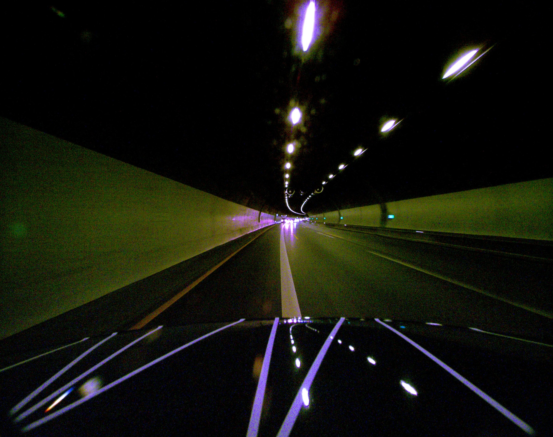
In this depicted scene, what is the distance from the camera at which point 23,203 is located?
3.01 meters

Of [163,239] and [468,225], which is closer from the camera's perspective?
[163,239]

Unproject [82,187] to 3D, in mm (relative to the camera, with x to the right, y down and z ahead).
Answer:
(-3858, -662, 3844)

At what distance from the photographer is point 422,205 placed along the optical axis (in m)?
17.5

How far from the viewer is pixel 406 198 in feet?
62.9

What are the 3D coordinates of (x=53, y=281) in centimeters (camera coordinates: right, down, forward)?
(-386, 104, 334)

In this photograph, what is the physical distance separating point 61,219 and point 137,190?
193cm

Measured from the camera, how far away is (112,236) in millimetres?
4612

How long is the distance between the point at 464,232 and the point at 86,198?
1933cm

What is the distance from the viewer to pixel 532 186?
967 cm

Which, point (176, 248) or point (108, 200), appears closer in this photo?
point (108, 200)

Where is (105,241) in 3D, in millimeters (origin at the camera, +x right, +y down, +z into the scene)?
(-3930, 479, 4427)

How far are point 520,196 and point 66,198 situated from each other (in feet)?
59.3

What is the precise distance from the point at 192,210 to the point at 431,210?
18565 mm

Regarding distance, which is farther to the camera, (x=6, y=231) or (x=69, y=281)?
(x=69, y=281)

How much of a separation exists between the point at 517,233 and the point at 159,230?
1725cm

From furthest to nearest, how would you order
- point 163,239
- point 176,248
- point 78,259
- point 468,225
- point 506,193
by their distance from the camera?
1. point 468,225
2. point 506,193
3. point 176,248
4. point 163,239
5. point 78,259

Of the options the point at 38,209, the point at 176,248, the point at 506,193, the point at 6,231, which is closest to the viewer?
the point at 6,231

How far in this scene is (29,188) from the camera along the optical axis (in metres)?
3.05

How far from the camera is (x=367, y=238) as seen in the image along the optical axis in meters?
16.0

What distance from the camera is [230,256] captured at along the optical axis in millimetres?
8825

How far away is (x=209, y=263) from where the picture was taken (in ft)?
24.1

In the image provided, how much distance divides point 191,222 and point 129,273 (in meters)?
4.07
